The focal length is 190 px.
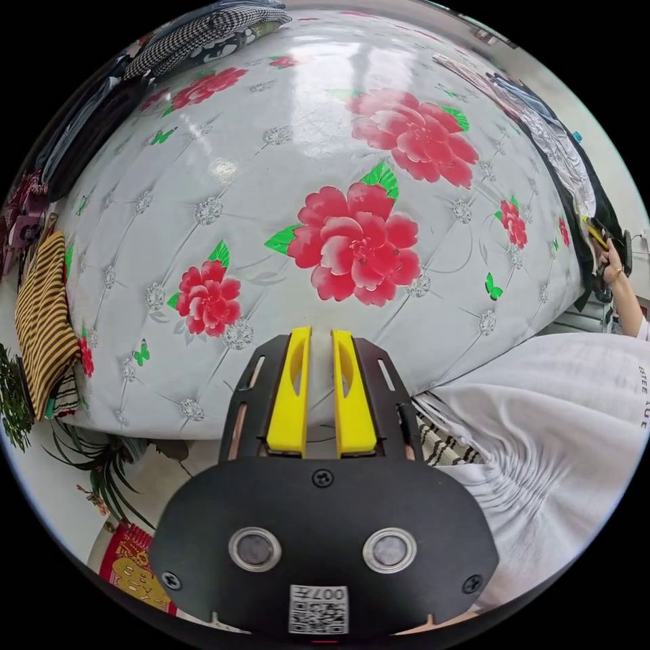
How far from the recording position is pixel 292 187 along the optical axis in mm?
153

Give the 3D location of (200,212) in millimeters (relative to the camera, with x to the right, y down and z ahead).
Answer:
(-133, -124, 152)

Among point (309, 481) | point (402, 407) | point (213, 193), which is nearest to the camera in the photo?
point (309, 481)

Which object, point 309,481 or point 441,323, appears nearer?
point 309,481

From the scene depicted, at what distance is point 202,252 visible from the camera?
16.0 centimetres

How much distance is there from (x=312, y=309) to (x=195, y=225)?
0.155m

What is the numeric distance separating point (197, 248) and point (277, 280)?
9.6cm

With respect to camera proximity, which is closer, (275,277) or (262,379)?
(262,379)

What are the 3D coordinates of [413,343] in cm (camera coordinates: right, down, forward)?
(8.9, 1.3, 18.6)

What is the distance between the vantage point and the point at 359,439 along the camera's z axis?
6.3cm

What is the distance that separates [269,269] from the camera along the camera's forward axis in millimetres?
169

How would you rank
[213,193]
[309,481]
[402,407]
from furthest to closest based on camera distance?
[213,193] > [402,407] > [309,481]

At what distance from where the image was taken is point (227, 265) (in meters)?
0.165

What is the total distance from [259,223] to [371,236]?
4.25 inches

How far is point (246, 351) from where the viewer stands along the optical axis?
0.579 ft

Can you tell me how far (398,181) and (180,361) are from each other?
0.306 m

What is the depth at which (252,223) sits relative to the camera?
0.158m

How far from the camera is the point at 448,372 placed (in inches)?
7.62

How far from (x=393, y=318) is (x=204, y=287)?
192mm

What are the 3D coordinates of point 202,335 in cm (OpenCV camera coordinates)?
(-12.8, 0.5, 17.2)

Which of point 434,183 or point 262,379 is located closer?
point 262,379

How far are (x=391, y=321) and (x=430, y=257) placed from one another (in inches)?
3.18

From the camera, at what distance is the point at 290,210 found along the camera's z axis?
158mm
